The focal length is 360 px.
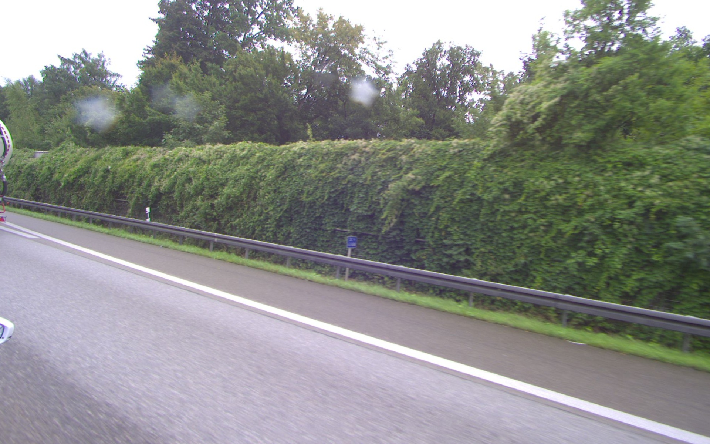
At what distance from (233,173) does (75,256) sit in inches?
293

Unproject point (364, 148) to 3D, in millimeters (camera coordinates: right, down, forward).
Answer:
(271, -2766, 12657)

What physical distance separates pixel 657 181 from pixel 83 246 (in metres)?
15.3

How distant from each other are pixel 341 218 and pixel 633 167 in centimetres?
836

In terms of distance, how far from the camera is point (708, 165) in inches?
313

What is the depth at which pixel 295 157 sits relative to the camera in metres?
13.9

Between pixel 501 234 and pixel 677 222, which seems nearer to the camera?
pixel 677 222

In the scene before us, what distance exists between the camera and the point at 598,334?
24.4 ft

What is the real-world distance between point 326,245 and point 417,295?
4946 millimetres

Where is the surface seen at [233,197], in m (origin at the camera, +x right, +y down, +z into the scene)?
(-5.10, -1.35, 15.08)

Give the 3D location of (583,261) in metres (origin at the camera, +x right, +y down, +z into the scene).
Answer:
(5.39, 0.66, 8.67)

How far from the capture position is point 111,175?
20021 mm

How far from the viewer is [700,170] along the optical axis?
314 inches

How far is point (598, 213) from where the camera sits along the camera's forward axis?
342 inches

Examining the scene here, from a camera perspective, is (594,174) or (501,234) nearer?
(594,174)

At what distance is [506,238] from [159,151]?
701 inches

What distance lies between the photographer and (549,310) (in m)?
9.50

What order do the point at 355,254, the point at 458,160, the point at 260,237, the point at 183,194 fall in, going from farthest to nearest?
the point at 183,194 > the point at 260,237 > the point at 355,254 > the point at 458,160

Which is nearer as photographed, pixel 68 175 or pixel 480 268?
pixel 480 268

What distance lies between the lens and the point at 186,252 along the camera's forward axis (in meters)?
13.1

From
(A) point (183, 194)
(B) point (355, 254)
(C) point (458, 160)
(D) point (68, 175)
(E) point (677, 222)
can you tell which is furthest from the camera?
(D) point (68, 175)

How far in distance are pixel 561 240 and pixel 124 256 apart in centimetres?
1163

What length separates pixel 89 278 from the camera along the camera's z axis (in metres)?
6.81
